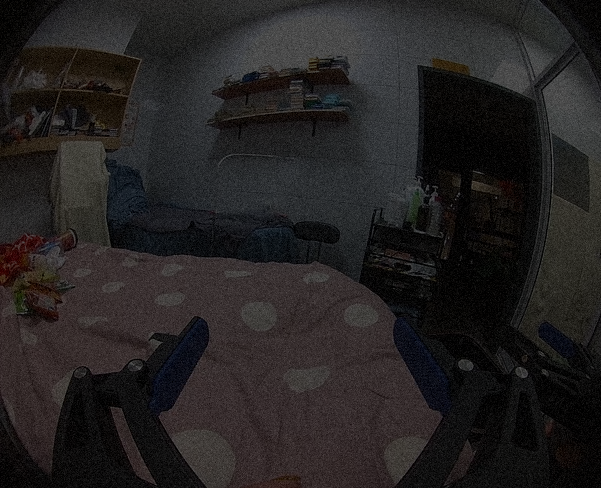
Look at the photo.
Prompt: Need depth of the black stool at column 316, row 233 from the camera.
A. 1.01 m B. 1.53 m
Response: B

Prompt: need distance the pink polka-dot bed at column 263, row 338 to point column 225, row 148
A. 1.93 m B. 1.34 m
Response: A

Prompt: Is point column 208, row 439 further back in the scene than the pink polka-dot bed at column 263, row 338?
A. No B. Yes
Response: A

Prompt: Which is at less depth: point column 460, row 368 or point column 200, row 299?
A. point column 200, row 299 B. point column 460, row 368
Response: B

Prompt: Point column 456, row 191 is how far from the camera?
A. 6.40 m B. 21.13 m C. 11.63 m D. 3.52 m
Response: D

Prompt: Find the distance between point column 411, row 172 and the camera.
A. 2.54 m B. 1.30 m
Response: B

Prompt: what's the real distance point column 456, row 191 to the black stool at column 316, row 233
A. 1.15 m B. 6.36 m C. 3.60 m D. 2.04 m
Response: C

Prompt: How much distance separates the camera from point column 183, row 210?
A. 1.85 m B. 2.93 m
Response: A

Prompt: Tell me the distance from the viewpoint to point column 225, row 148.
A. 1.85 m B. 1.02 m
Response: A

